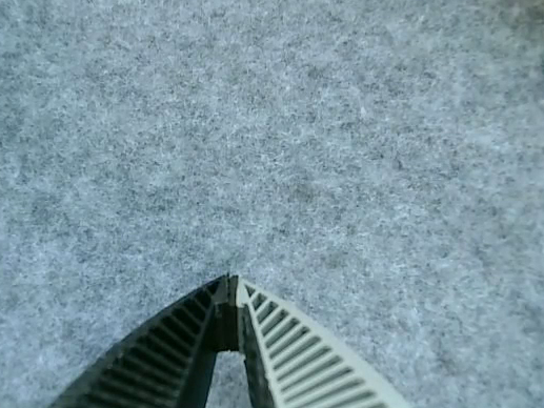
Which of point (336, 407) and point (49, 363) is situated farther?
point (49, 363)

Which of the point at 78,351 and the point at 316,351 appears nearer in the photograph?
the point at 316,351

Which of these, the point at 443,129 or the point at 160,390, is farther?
the point at 443,129

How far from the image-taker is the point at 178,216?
13.6 cm

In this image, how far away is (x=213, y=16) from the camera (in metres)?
0.14

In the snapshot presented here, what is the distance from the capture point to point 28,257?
13.5 centimetres

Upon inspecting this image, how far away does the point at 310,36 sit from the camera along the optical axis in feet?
0.47

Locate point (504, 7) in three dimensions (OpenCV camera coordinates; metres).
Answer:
(0.068, -0.057, 0.143)

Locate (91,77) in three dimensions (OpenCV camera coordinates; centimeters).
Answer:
(-5.4, -3.8, 14.2)

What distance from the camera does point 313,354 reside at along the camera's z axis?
0.303 ft

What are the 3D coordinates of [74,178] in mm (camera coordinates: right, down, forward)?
(-58, -8, 138)

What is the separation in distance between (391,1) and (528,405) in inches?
4.70

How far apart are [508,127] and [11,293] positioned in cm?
15.0

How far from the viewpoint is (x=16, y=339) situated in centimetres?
13.1

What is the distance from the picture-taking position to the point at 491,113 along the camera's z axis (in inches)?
5.47

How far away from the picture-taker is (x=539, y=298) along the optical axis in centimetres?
13.2

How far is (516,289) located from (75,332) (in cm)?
12.3

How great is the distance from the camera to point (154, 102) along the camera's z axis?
0.14 m

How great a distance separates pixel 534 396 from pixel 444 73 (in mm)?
93

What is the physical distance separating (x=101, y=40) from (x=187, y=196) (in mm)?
54

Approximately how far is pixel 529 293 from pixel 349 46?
0.09 meters
